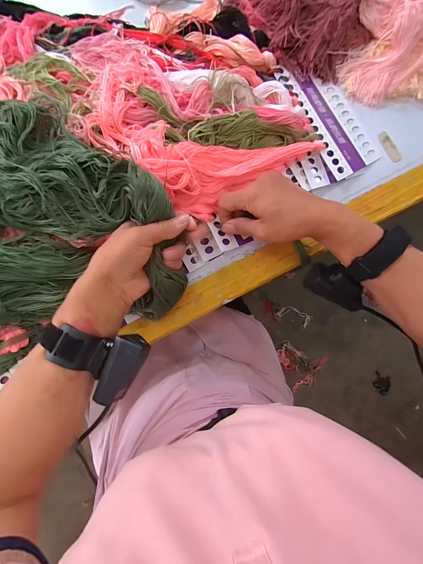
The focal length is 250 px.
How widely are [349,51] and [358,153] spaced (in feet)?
0.487

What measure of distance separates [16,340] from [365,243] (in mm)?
430

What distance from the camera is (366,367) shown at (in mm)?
1036

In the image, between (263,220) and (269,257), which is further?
(269,257)

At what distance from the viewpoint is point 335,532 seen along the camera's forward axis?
14.9 centimetres

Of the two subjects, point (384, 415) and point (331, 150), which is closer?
point (331, 150)

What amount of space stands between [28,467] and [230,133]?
16.23 inches

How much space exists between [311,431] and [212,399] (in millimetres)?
158

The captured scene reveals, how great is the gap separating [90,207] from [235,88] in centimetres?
23.9

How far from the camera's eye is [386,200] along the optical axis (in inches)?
13.88

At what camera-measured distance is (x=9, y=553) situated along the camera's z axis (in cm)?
17.3

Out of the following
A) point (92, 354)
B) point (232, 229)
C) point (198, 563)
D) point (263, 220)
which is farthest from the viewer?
point (232, 229)

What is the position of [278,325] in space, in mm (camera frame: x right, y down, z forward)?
(273, 177, 1024)

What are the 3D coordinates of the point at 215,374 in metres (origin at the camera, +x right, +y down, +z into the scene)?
(0.006, 0.140, 0.381)

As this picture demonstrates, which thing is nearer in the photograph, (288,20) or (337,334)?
(288,20)

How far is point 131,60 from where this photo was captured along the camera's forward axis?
0.296 meters

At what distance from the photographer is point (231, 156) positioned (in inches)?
12.91

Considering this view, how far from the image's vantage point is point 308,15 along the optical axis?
0.337 meters

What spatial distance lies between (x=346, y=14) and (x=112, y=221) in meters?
0.404

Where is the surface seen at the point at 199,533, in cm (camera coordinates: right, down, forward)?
(-0.7, 15.4, 15.4)

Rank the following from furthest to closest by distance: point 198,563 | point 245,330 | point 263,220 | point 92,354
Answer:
point 245,330 > point 263,220 > point 92,354 > point 198,563

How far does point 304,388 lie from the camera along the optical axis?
0.985 meters

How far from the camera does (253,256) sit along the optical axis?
1.154ft
